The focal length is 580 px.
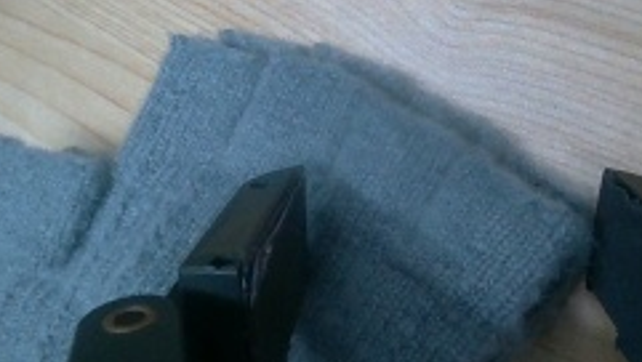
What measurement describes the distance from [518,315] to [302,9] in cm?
8.8

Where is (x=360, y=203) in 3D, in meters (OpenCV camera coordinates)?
(0.007, 0.004, 0.095)

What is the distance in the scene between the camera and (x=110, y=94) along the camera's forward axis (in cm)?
15.3

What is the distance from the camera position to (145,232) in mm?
108

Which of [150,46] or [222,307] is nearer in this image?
[222,307]

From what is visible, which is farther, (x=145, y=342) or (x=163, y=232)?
(x=163, y=232)

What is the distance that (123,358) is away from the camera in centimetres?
6.1

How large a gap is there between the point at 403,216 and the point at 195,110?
48 millimetres

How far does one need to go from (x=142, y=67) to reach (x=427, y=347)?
0.105m

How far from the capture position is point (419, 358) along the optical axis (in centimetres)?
8.4

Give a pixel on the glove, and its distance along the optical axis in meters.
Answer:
(363, 240), 0.093 meters

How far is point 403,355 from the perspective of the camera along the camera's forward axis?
0.085 m

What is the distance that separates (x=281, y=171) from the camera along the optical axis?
3.78 inches

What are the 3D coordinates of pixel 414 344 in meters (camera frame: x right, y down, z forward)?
(0.014, 0.024, 0.085)

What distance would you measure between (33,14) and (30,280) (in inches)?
3.51

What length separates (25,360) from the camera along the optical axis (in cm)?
11.1

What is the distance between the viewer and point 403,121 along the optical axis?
0.096m

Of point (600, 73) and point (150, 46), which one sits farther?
point (150, 46)
